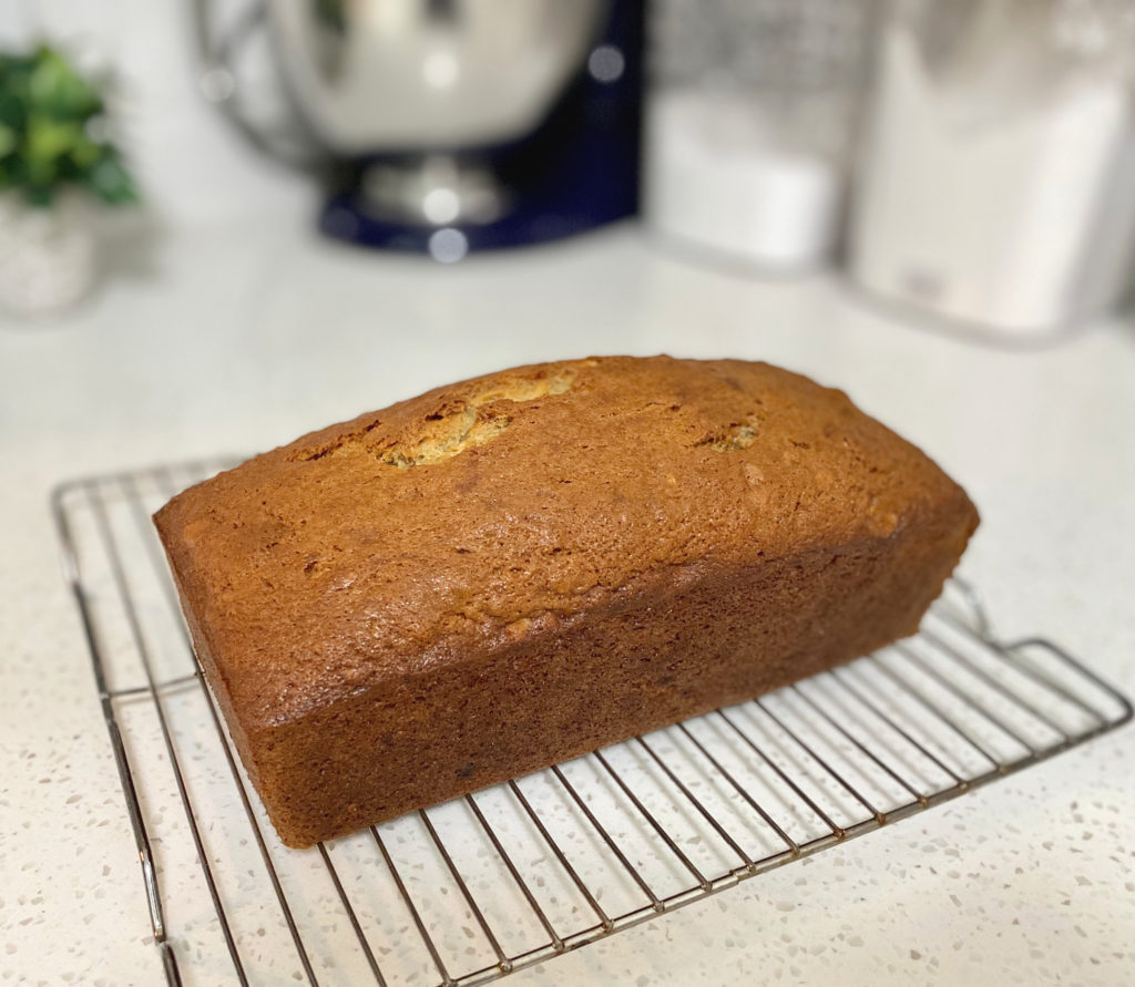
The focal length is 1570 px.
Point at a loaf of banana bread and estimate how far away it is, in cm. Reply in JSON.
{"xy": [541, 572], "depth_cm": 40.7}
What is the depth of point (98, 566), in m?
0.522
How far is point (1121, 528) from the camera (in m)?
0.565
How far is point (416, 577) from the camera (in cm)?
39.8
